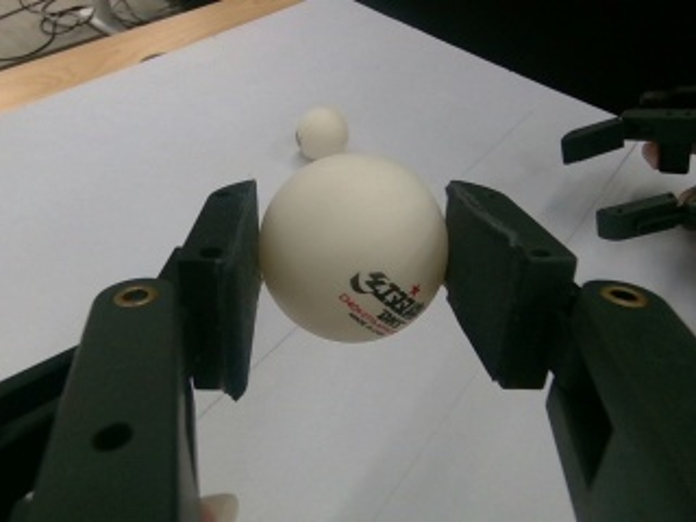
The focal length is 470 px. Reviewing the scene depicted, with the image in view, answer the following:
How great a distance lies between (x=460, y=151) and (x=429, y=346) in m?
0.20

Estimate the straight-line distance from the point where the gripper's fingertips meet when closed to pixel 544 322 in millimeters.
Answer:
45

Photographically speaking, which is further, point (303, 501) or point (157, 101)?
point (157, 101)

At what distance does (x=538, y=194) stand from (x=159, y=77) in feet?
1.13

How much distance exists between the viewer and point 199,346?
85 millimetres

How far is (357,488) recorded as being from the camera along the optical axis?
0.712 feet

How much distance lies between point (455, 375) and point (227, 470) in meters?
0.13

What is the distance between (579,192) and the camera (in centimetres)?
39.3

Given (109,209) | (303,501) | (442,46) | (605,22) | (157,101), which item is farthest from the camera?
(605,22)

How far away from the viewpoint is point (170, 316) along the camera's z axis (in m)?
0.07

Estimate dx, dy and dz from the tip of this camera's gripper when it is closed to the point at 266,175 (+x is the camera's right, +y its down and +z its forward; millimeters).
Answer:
(-60, -59, 242)

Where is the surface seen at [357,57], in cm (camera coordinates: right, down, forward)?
(1.0, -21.3, 49.3)

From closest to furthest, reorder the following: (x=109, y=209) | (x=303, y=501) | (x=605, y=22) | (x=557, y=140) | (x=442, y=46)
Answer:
(x=303, y=501) < (x=109, y=209) < (x=557, y=140) < (x=442, y=46) < (x=605, y=22)

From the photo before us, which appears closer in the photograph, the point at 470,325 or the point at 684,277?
the point at 470,325

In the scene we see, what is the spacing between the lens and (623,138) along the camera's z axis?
0.35 m

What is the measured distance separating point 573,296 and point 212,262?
2.48 inches

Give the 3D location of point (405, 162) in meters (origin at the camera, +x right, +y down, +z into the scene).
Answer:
(0.046, -0.080, 0.385)

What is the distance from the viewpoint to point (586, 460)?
73 mm

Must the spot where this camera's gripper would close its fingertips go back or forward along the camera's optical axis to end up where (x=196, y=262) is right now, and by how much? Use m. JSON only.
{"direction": "back", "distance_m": 0.028}

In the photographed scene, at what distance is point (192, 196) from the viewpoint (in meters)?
0.32

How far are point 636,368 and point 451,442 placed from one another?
19.0 centimetres

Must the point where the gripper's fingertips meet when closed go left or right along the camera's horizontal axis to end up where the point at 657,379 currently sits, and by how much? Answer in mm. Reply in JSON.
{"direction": "right", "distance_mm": 41}

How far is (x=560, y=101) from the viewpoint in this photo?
0.49m

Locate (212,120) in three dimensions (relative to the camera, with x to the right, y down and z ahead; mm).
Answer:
(-113, -116, 385)

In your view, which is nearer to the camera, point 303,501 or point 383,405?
point 303,501

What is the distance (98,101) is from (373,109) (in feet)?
0.78

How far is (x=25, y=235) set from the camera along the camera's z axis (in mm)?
282
